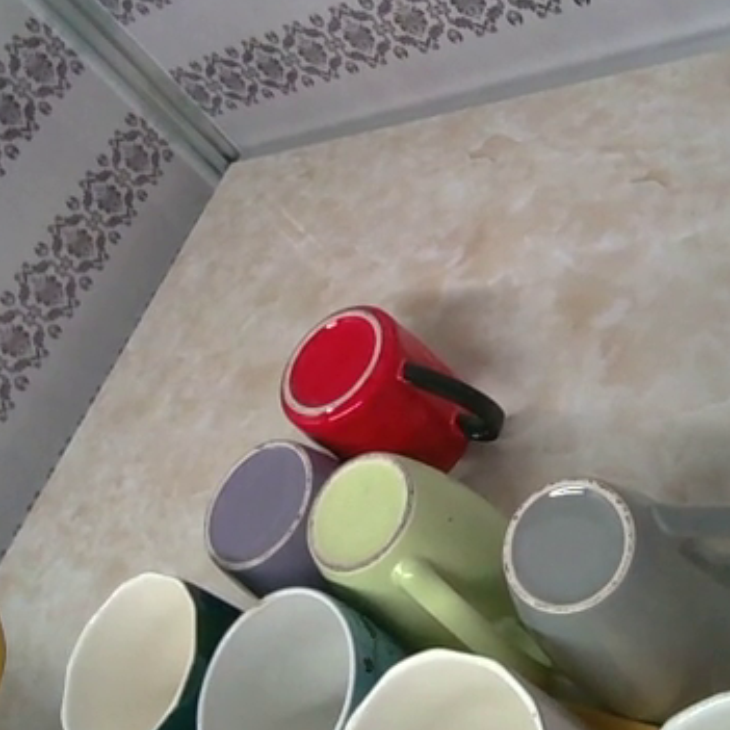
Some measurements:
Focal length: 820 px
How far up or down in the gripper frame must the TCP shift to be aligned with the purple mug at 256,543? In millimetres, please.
down by 212
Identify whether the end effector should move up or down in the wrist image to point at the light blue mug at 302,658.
down
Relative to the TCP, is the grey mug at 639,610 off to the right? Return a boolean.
true
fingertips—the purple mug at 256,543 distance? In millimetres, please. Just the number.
334
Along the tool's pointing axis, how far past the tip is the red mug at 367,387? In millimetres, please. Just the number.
305
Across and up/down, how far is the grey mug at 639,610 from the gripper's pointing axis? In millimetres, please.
right by 84; down by 145
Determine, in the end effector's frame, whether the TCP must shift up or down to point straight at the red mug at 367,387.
down
